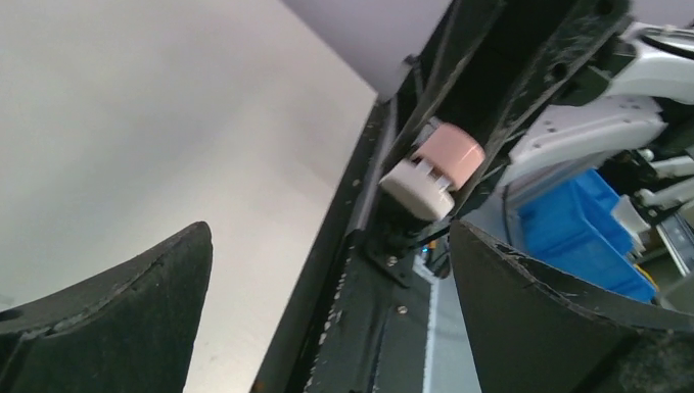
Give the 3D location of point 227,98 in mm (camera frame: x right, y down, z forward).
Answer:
(-128, -105, 463)

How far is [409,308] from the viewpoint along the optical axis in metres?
0.470

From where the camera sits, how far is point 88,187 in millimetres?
307

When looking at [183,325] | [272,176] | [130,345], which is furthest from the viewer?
[272,176]

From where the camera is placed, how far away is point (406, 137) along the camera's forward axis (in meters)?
0.190

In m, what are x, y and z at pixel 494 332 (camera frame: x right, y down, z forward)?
(0.036, 0.034, 0.111)

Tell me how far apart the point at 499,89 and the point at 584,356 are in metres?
0.187

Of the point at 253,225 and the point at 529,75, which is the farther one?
the point at 253,225

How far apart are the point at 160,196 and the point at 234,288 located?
93mm

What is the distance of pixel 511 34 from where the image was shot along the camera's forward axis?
0.219 m

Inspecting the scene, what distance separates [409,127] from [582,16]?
0.091m

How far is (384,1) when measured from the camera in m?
0.706

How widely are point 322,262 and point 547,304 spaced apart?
35.9cm

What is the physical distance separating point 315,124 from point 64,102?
0.946 feet

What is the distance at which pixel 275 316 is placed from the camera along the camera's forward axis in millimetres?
358

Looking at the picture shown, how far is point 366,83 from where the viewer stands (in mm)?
732

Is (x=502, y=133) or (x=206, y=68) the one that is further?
(x=206, y=68)

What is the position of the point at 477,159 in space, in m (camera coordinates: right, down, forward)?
(0.049, -0.014, 0.168)

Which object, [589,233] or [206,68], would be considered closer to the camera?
[206,68]

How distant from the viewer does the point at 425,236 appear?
0.541 m

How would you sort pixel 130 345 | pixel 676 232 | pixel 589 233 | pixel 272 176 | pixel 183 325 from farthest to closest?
1. pixel 676 232
2. pixel 589 233
3. pixel 272 176
4. pixel 183 325
5. pixel 130 345

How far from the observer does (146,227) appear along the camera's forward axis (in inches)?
12.64

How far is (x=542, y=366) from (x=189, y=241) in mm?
94
